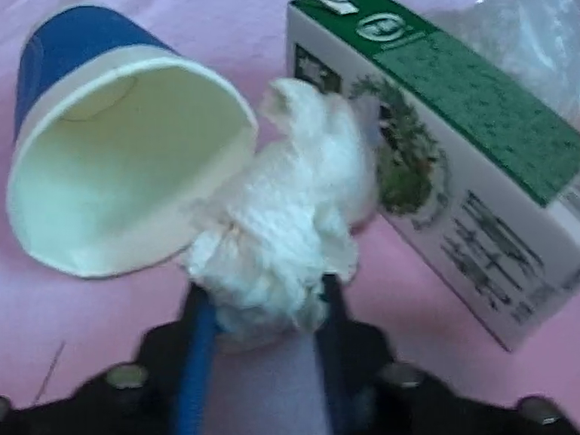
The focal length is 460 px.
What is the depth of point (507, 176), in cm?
10.1
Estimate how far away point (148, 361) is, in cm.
8.4
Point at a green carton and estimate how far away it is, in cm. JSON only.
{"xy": [464, 141], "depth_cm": 11.0}
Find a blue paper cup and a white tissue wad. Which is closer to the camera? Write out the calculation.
Blue paper cup: at (118, 141), depth ~ 16.9 cm
White tissue wad: at (288, 201), depth ~ 11.5 cm
Compare the depths: 11.5 < 16.9
Answer: white tissue wad
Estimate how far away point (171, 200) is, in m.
0.157
